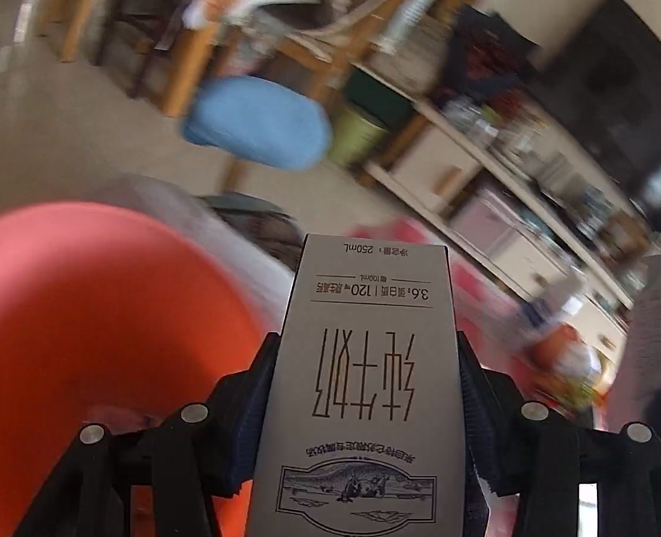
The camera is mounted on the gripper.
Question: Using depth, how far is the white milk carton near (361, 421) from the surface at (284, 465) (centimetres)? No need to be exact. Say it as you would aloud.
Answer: Two centimetres

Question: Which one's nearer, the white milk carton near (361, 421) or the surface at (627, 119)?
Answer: The white milk carton near (361, 421)

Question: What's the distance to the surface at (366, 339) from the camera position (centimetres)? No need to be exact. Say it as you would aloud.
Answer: Ten centimetres

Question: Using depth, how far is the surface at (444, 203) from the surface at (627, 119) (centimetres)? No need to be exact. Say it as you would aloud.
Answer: Ninety-nine centimetres

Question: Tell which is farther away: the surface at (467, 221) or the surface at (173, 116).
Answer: The surface at (467, 221)

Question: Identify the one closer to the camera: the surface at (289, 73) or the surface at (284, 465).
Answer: The surface at (284, 465)

